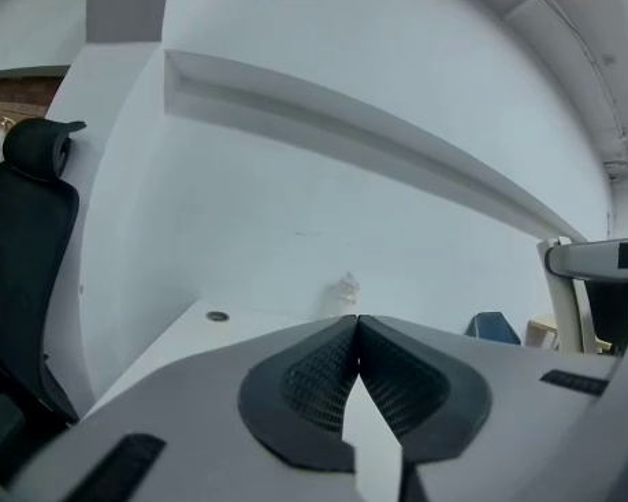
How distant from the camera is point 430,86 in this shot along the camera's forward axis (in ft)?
1.59

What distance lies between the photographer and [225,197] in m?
0.58

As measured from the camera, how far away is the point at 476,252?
74.6 centimetres

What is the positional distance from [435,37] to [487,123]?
0.43 m

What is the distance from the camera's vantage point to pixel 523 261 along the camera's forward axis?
0.82m

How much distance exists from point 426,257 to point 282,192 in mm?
563

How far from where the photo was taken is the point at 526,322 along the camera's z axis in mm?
908

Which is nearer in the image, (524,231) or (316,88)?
(316,88)

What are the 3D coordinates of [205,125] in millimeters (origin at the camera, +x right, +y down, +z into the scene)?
(-345, -362, 540)

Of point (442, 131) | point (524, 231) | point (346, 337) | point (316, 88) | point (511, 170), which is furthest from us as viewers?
point (524, 231)

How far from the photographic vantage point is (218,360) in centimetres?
7.4

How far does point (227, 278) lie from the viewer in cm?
61.9

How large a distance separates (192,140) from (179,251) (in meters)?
0.33

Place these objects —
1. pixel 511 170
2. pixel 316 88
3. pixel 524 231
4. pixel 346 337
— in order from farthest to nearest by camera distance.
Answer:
pixel 524 231 > pixel 511 170 > pixel 316 88 > pixel 346 337

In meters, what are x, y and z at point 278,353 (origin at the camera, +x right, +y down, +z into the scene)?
(-0.015, 0.040, 0.080)

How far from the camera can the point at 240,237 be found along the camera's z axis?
23.88 inches

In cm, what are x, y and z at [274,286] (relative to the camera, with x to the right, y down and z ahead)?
(-12.0, 10.8, 64.1)

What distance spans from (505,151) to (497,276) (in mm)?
623

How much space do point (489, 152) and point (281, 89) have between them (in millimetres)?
785

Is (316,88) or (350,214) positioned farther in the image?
(350,214)

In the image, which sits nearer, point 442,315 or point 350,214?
point 350,214

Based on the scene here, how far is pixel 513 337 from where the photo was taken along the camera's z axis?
72.7cm

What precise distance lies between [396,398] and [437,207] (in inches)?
30.64
